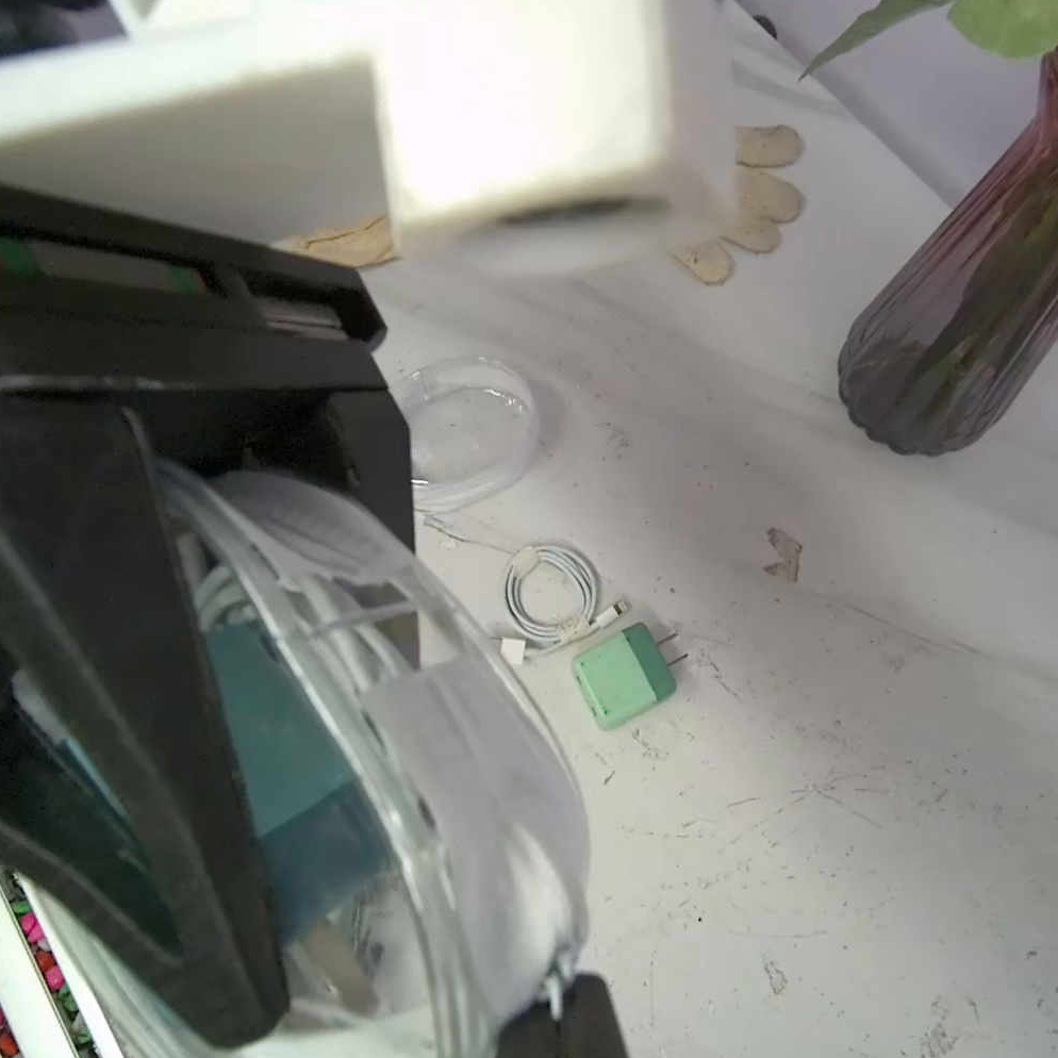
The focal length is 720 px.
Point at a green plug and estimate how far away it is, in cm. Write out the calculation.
Pixel: (624, 673)
Edges: (584, 698), (661, 654)
Apparent size = sqrt((661 - 584)^2 + (698 - 654)^2) = 89 px
True size: about 4.8 cm
Distance from the camera = focal length * true size / apparent size = 720 * 4.8 / 89 = 38.8 cm
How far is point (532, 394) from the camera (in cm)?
46.7
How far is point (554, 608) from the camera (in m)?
0.43
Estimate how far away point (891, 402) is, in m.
0.44
